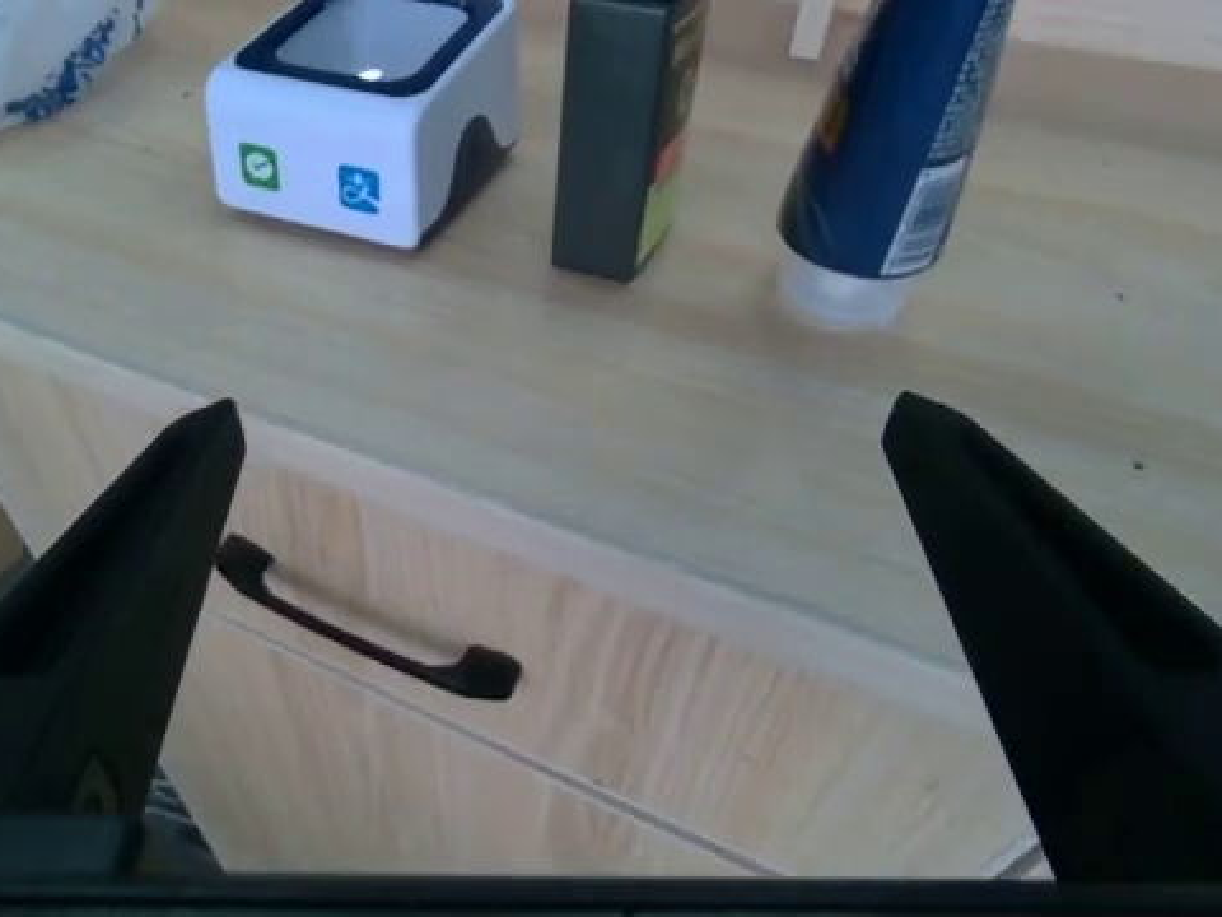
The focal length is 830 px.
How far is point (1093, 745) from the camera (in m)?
0.077
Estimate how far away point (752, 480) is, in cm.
24.6
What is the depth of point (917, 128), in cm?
23.7
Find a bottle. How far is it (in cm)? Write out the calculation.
Location: (877, 189)
Opposite edges: (815, 130), (967, 180)
Span in pixels = √((967 − 815)² + (180 − 130)²) = 160 px
Real span ≈ 4.8 cm
Depth = focal length × real span / span in pixels = 830 × 4.8 / 160 = 24.9 cm
